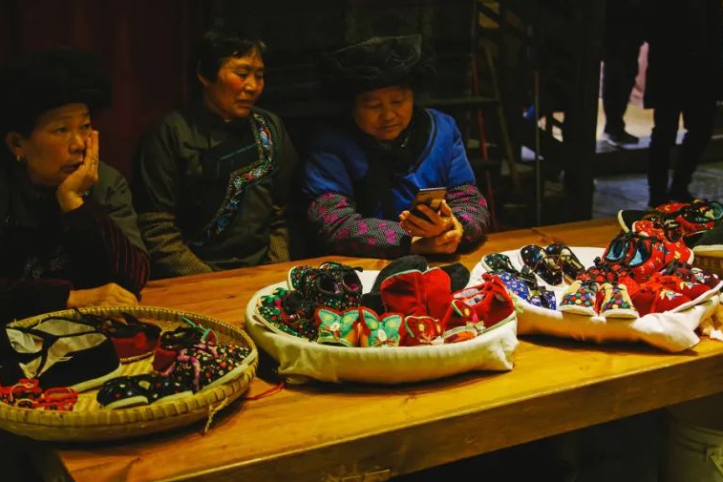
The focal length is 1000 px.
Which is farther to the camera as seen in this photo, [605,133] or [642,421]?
[605,133]

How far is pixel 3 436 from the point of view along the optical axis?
2.62 metres

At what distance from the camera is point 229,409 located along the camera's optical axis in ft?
7.30

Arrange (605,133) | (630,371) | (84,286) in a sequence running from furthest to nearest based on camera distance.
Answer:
1. (605,133)
2. (84,286)
3. (630,371)

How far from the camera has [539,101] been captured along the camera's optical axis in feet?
23.3

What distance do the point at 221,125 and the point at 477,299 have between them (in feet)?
5.00

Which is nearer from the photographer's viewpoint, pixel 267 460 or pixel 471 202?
pixel 267 460

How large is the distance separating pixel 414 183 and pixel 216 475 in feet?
6.62

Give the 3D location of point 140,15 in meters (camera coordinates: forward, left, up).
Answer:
(4.06, 0.89, 0.91)

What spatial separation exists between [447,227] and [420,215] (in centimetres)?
12

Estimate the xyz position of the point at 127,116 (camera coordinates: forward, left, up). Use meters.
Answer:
(4.12, 0.96, 0.51)

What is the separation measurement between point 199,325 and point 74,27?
1876mm

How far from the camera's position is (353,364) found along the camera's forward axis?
2274 mm

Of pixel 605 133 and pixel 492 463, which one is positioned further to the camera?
pixel 605 133

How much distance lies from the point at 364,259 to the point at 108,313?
41.9 inches

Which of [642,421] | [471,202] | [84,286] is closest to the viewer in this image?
[84,286]

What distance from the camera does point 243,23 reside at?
167 inches

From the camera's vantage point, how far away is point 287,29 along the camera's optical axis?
438cm

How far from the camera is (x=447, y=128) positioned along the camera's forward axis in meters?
3.89

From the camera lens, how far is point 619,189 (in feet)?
27.6

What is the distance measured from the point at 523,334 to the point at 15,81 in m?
1.57

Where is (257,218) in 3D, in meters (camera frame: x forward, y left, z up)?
(3.79, 0.39, 0.09)

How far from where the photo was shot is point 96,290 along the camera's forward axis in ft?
9.19
